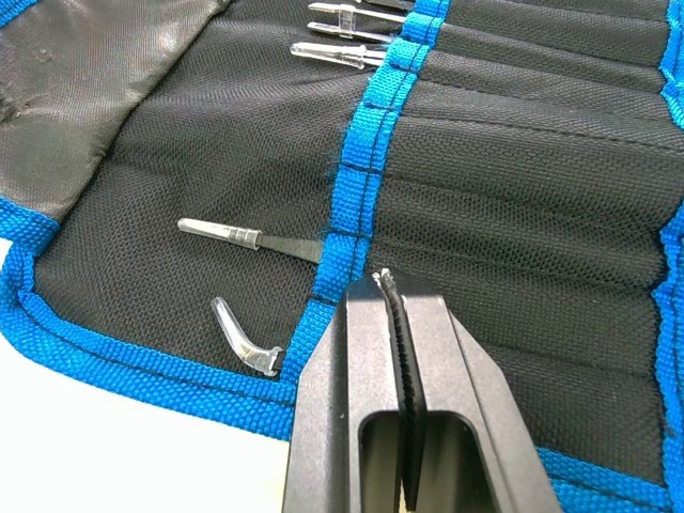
- the spot at pixel (630, 369) distance from lens: 9.4 centimetres
- closest to lens, the spot at pixel (547, 424) or the spot at pixel (64, 40): The spot at pixel (547, 424)
- the spot at pixel (280, 379) range from camera: 9.8 centimetres
- camera-to-spot at pixel (426, 135) distance: 11.2 centimetres
- camera range to the spot at pixel (620, 64): 14.1 centimetres
